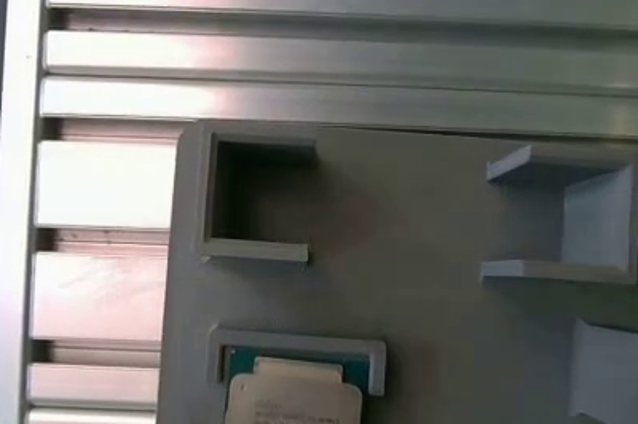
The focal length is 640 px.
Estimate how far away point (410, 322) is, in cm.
21.7
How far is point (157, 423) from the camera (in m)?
0.216
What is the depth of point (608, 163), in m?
0.181
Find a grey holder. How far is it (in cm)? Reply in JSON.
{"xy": [594, 249], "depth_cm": 19.6}
